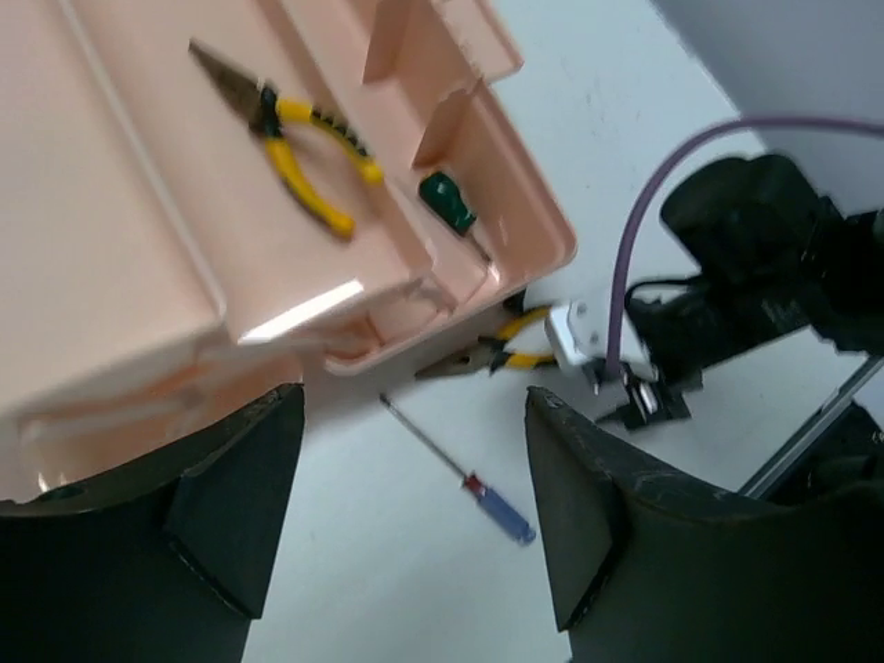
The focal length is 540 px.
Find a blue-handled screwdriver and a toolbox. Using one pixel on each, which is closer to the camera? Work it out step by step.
Blue-handled screwdriver: pixel (499, 510), depth ≈ 44.3 cm
Toolbox: pixel (173, 286), depth ≈ 24.8 cm
Comparison: 24.8 < 44.3
Closer: toolbox
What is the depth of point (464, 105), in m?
0.45
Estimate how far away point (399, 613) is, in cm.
41.8
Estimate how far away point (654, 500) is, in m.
0.07
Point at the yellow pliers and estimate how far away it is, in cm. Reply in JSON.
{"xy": [256, 102], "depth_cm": 33.6}
